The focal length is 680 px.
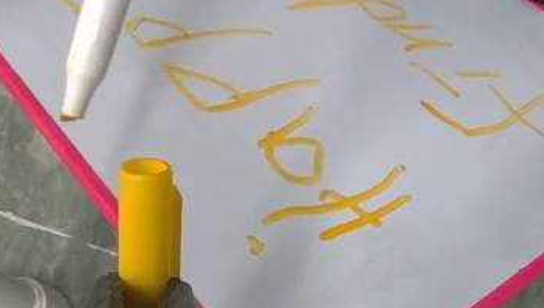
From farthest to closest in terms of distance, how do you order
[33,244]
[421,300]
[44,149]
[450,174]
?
[44,149], [33,244], [450,174], [421,300]

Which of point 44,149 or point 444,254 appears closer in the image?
point 444,254

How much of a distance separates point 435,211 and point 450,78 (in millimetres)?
91

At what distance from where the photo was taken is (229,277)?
21.7 cm

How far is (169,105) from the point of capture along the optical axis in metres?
0.268

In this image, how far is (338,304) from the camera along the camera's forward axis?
22.3 cm

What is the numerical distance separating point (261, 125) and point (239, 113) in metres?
0.011

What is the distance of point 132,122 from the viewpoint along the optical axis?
256 millimetres

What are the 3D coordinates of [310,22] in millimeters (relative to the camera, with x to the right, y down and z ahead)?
(17, -63, 338)

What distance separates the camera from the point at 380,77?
321 millimetres

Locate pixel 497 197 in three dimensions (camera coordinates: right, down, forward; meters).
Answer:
(0.089, 0.018, 0.284)

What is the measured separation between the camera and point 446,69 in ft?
1.116

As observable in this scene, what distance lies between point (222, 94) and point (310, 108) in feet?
0.124

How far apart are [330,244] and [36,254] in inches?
10.25

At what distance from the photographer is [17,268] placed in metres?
0.427

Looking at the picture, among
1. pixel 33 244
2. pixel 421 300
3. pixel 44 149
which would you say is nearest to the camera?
pixel 421 300

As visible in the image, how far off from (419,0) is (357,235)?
0.590 ft

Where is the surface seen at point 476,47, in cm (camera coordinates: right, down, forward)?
(10.1, -5.2, 36.2)

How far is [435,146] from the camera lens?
296 mm

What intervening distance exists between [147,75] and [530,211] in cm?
16.3

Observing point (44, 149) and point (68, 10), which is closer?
point (68, 10)

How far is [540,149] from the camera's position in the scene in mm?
315

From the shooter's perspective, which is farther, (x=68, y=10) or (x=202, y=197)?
(x=68, y=10)
